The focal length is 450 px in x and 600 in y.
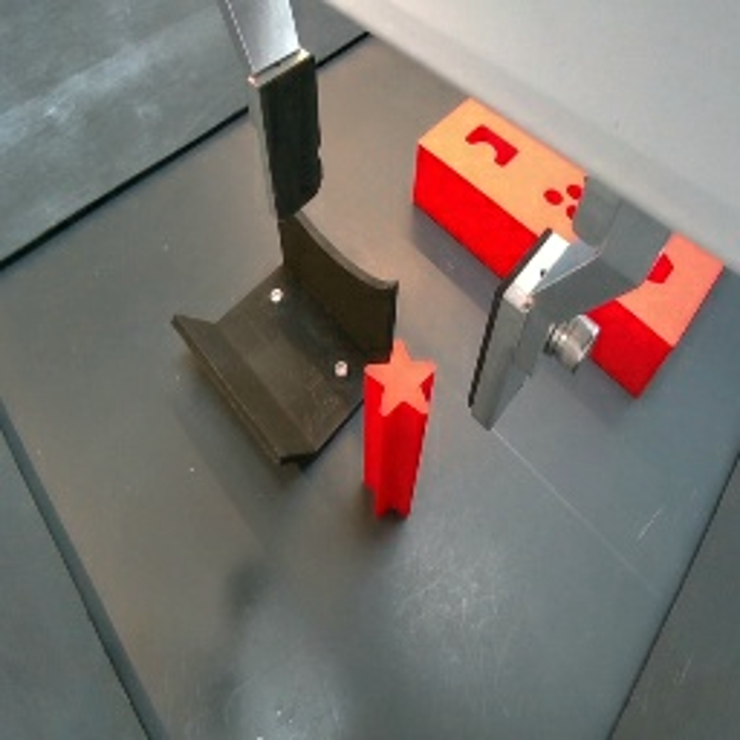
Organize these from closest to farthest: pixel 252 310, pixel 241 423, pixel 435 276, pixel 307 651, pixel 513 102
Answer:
pixel 513 102, pixel 307 651, pixel 241 423, pixel 252 310, pixel 435 276

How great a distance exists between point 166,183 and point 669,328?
43.5cm

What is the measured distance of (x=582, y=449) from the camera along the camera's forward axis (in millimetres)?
317

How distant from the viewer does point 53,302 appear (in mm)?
371

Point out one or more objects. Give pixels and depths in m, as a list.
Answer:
- fixture [290, 362]: 0.338 m

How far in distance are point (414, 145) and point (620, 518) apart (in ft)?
1.054

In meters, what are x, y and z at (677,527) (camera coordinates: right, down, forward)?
(0.207, 0.078, 0.293)

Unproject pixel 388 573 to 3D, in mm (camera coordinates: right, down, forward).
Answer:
(17, 95, 280)

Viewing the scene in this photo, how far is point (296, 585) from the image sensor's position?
277 millimetres

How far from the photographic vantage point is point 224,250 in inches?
15.67

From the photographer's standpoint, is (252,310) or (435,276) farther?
(435,276)

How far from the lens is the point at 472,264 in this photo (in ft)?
1.290

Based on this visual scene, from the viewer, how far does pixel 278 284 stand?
1.218 feet

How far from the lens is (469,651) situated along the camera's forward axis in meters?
0.261

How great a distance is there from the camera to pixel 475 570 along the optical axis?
28.1cm

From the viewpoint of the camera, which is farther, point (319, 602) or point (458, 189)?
point (458, 189)

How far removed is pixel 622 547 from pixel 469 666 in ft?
0.385

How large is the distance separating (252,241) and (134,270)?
10.3 centimetres
